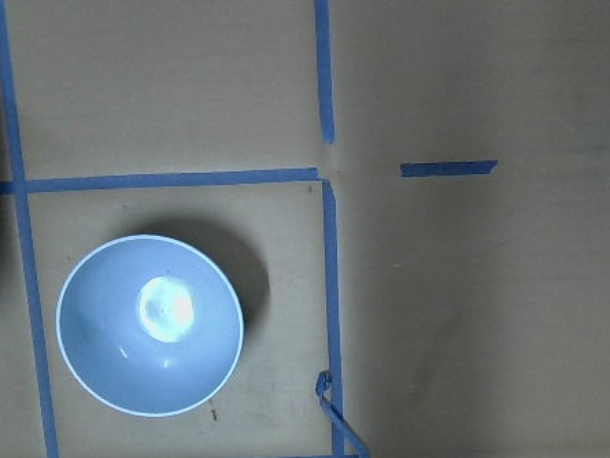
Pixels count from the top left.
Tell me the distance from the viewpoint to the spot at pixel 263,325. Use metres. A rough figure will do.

About 0.51m.

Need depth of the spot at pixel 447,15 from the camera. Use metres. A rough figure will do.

Close to 0.47m.

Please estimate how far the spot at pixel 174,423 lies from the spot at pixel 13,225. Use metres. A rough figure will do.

0.21m or so.

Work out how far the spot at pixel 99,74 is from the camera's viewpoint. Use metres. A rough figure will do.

Its depth is about 0.49m.

